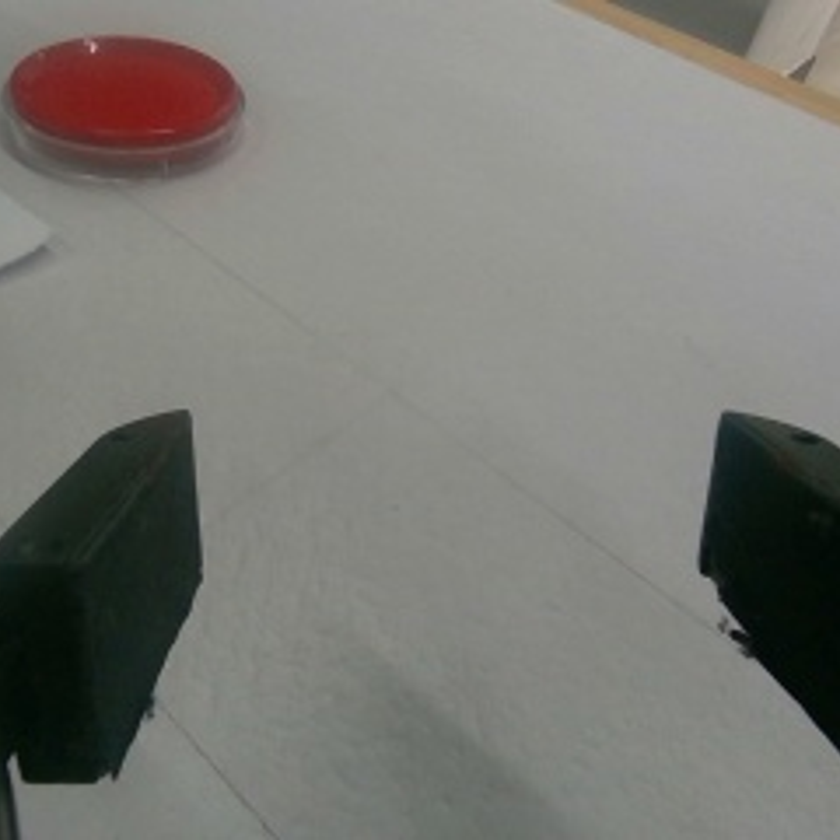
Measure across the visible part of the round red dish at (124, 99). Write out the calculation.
Actual size: about 7.5 cm
Edges: (8, 101), (243, 101)
Apparent size = 243 - 8 = 235 px
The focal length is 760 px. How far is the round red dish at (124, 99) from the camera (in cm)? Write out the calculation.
Distance from the camera = focal length * actual size / apparent size = 760 * 7.5 / 235 = 24.3 cm
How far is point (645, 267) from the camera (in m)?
0.253
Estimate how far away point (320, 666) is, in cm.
14.6
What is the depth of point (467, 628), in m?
0.156
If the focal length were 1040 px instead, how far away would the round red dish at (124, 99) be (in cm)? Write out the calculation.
Distance from the camera = focal length * actual size / apparent size = 1040 * 7.5 / 235 = 33.2 cm
